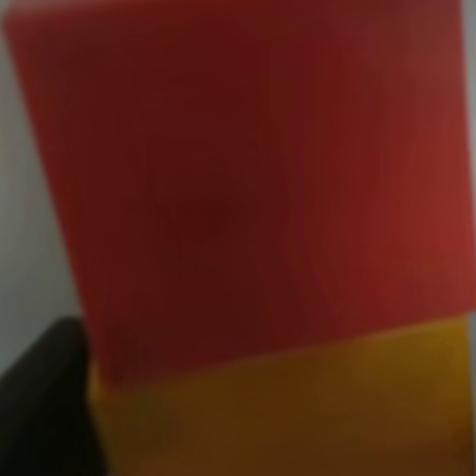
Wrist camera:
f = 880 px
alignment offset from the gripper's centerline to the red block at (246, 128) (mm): left by 6; up by 41
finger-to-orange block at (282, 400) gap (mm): 15
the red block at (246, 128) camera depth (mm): 86
